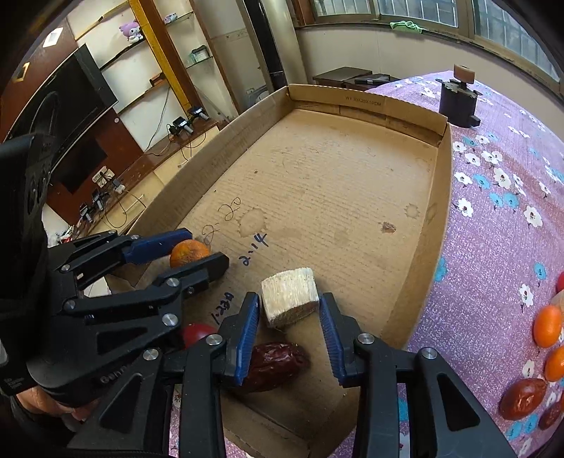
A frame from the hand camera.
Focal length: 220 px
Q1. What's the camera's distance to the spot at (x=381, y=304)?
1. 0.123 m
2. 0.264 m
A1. 1

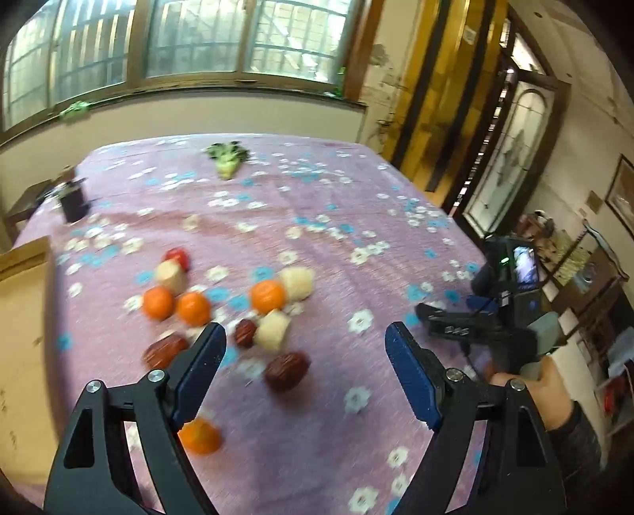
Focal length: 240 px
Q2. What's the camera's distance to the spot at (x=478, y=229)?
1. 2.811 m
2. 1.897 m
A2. 2

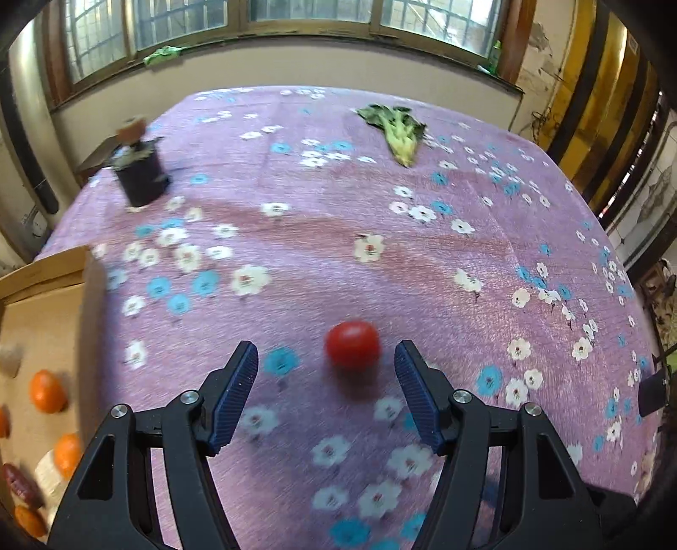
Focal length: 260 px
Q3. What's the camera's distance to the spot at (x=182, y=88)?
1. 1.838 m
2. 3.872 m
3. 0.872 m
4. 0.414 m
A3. 3

